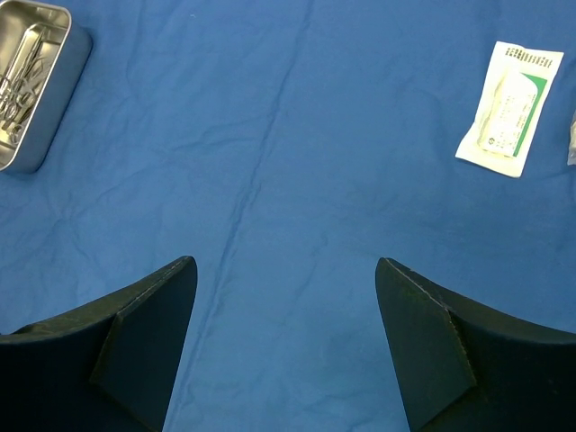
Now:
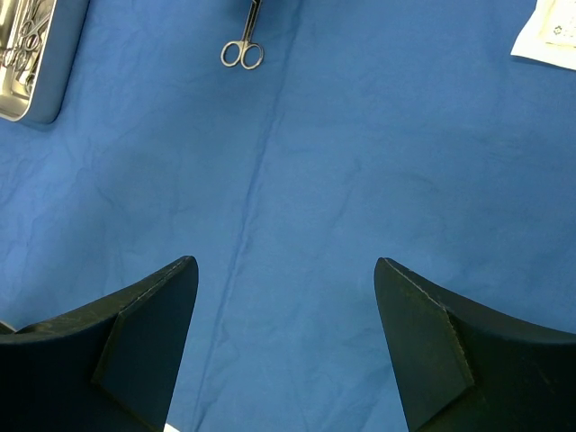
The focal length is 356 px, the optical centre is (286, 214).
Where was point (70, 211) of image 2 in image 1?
[43, 261]
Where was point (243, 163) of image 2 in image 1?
[219, 229]
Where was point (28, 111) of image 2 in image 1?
[13, 160]
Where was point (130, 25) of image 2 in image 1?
[122, 92]
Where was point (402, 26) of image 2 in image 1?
[367, 122]
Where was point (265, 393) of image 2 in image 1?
out of view
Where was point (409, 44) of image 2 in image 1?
[372, 138]
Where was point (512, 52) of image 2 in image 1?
[456, 155]
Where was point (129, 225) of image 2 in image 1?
[102, 280]
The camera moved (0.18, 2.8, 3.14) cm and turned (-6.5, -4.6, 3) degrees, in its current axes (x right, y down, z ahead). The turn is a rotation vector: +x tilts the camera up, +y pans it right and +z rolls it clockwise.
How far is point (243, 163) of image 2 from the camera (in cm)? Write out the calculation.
Same point in image 1: (219, 229)
Lens distortion: small
With the camera's turn undone = (219, 229) rotated by (6.5, 4.6, -3) degrees = (248, 191)
Disparity in y = 191 - 163 = 28 px
Pixels from centre = 191 - 214 = -23 px
Depth = (focal length * move down - pixels from centre * move ahead) / disparity = (356 * 2.8 - (-23) * 3.14) / 28 = (996.8 - (-72.22)) / 28 = 1069.02 / 28 = 38.2 cm
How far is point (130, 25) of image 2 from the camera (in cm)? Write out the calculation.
Same point in image 1: (122, 92)
Lens distortion: small
With the camera's turn undone = (122, 92) rotated by (6.5, 4.6, -3) degrees = (142, 58)
Disparity in y = 58 - 25 = 33 px
Pixels from centre = 58 - 214 = -156 px
Depth = (focal length * move down - pixels from centre * move ahead) / disparity = (356 * 2.8 - (-156) * 3.14) / 33 = (996.8 - (-489.84)) / 33 = 1486.64 / 33 = 45.0 cm
